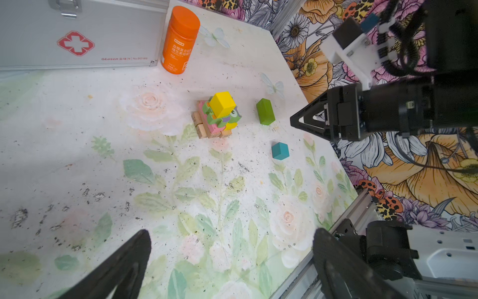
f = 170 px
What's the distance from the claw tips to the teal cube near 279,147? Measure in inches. The gap is 13.6 inches.
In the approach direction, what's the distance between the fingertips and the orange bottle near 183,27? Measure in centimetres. 28.5 centimetres from the fingertips.
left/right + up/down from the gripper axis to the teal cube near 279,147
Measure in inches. You'd move 4.7 inches right and 4.2 inches down.
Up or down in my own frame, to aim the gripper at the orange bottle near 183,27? It's up.
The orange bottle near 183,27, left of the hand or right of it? Looks like left.
